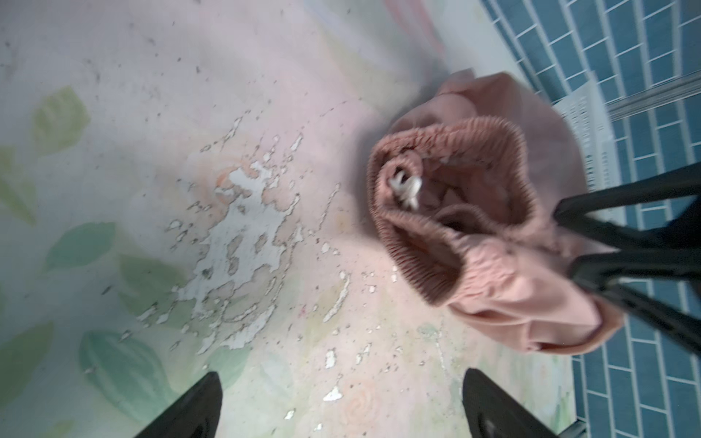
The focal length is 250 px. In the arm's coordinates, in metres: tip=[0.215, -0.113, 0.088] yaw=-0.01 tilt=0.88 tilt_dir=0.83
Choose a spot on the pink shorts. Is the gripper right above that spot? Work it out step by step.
Pink shorts: pixel (493, 284)
Where the gripper would land: (259, 341)
Gap right in the picture ~ 0.103 m
Gap up in the picture ~ 0.031 m
Picture right, in the arm's axes = (cos(yaw), sin(yaw)) = (cos(-0.01), sin(-0.01)) = (1.000, -0.010)
Picture up, in the arm's axes = (-sin(yaw), cos(yaw)) = (0.010, 1.000)
Move = gap right * picture right + gap up * picture up = 0.103 * (1.000, -0.010) + 0.031 * (0.010, 1.000) = (0.103, 0.030) m
Goal = tip + move = (0.215, -0.113) + (0.103, 0.030) = (0.318, -0.083) m
Distance to move = sqrt(0.103**2 + 0.030**2) = 0.107 m
Lined up (within 0.02 m)? 0.107 >= 0.02, so no
